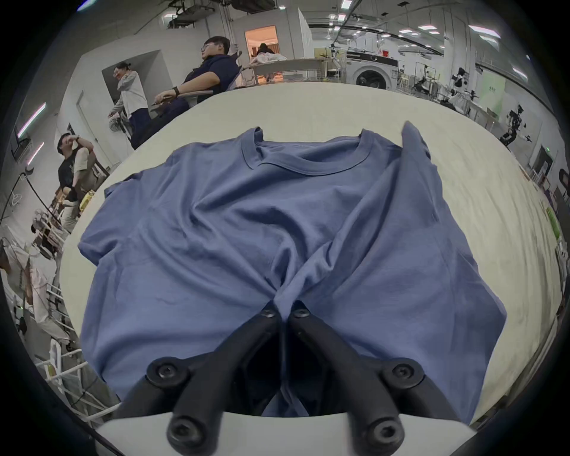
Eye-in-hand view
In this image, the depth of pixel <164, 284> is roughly 7 inches.
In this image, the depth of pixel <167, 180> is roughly 9 inches.
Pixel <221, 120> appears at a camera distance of 15 inches.
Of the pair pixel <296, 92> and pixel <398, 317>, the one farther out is pixel <296, 92>.
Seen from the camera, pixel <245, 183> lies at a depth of 8 inches.
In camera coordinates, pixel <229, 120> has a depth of 14 inches.
